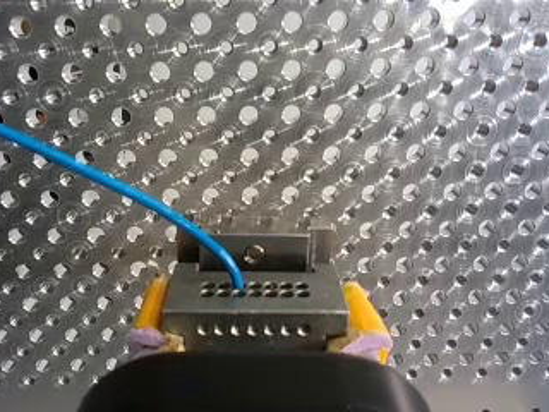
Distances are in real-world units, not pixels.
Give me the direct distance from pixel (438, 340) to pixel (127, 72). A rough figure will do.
0.22 m
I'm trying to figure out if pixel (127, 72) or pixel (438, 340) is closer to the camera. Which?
Pixel (127, 72)
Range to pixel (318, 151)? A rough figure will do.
0.25 m
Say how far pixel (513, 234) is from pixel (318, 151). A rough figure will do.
0.11 m
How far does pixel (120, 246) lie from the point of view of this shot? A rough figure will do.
0.26 m
